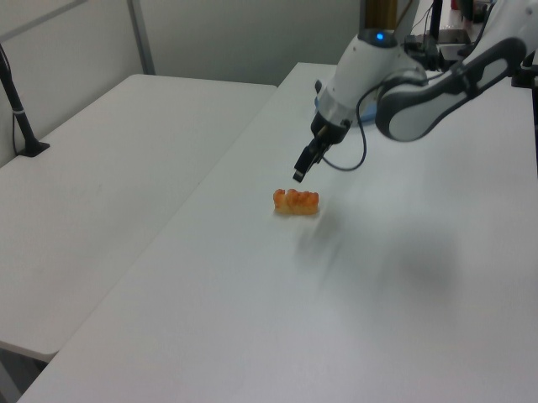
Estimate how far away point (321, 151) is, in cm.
106.8
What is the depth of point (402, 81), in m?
0.90
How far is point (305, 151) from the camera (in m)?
1.03
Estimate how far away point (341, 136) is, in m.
1.03
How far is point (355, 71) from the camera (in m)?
0.91
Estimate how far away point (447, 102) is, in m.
0.86
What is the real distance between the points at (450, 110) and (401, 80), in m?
0.10
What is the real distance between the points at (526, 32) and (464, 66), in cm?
10.3
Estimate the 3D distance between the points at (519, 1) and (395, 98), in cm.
23.6
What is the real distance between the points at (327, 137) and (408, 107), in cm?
20.5
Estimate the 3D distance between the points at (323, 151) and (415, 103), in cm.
25.4
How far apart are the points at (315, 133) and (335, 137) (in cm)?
4.2
